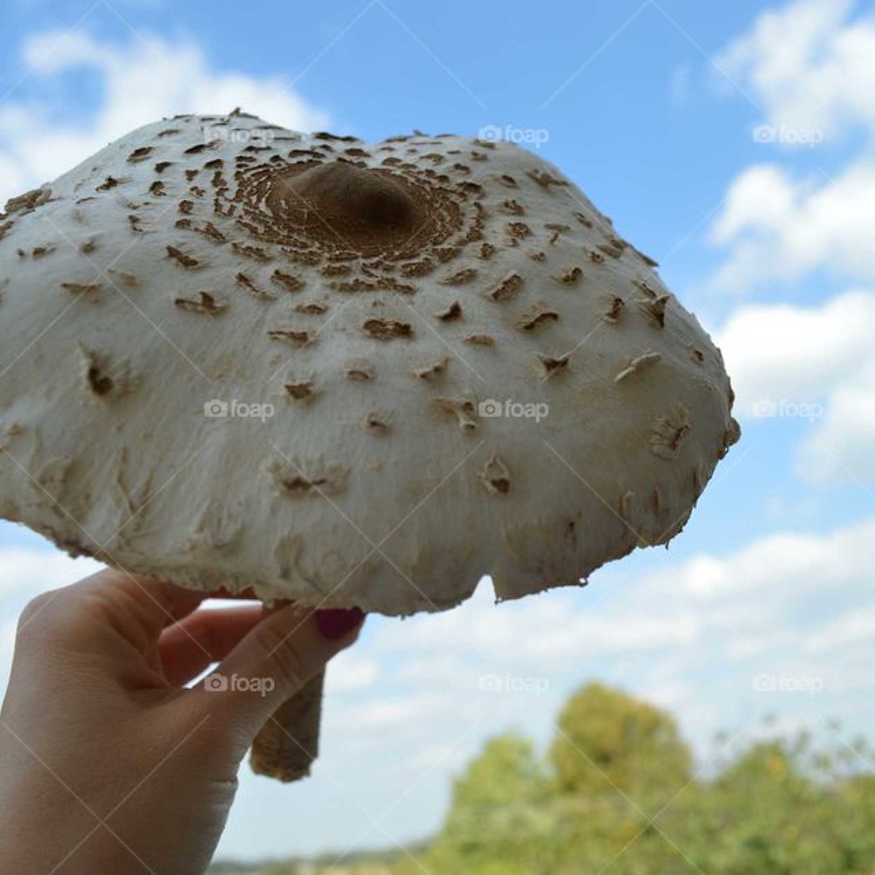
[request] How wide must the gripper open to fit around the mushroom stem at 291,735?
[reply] 2.0 centimeters
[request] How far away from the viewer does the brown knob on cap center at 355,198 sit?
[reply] 35.4 centimeters
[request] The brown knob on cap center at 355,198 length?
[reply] 4.1 centimeters
